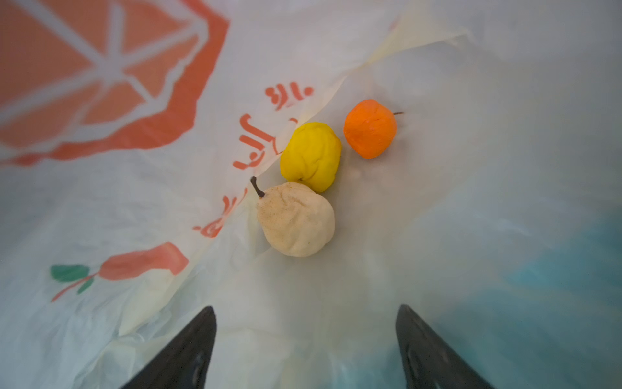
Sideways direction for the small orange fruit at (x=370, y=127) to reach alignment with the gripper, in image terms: left.
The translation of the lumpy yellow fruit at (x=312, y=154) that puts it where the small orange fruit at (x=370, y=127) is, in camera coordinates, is 56 millimeters to the right, 23 millimeters up and 10 millimeters back.
